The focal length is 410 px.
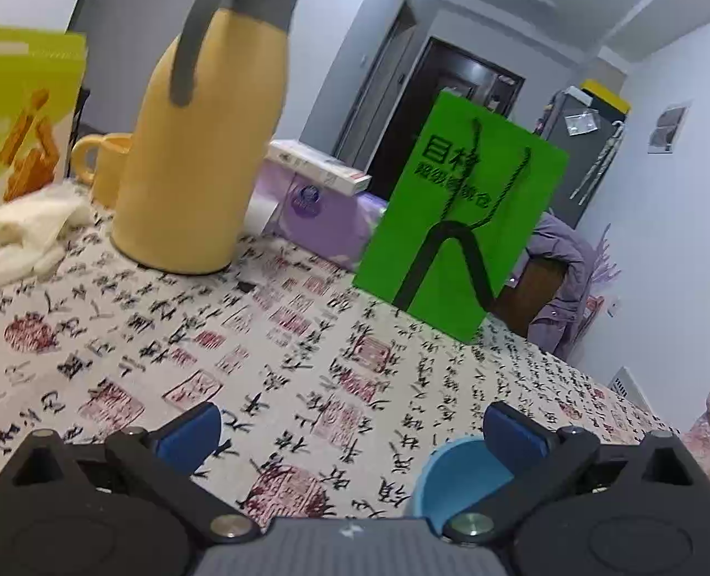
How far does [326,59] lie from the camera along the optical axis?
8.130 ft

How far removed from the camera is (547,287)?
1129 millimetres

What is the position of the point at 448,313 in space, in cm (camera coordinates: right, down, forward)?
(12.1, 3.2, 52.2)

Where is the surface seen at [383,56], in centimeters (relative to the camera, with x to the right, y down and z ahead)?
(27.5, -224.1, 354.1)

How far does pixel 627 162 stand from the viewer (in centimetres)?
225.5

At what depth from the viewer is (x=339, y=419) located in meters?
0.307

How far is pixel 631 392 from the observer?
1265 millimetres

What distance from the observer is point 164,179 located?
1.113ft

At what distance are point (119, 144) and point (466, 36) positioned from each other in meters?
4.890

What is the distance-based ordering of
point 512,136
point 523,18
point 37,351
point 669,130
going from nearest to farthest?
1. point 37,351
2. point 512,136
3. point 669,130
4. point 523,18

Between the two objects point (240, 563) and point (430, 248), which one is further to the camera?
point (430, 248)

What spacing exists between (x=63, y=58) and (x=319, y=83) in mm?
2520

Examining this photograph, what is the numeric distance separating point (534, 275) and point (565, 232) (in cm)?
17.0

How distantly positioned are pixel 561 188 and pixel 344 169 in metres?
2.795

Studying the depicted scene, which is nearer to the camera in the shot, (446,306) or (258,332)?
(258,332)

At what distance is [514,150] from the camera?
44.7 cm

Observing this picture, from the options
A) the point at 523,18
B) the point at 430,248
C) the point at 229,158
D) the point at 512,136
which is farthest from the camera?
the point at 523,18

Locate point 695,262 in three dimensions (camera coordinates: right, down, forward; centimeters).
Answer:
(133.4, -11.7, 120.5)

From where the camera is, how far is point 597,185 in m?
2.678

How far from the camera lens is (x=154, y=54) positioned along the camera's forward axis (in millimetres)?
2698

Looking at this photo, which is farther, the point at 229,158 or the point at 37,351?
the point at 229,158

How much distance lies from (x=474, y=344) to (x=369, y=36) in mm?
3033

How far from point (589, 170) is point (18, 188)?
10.707 ft
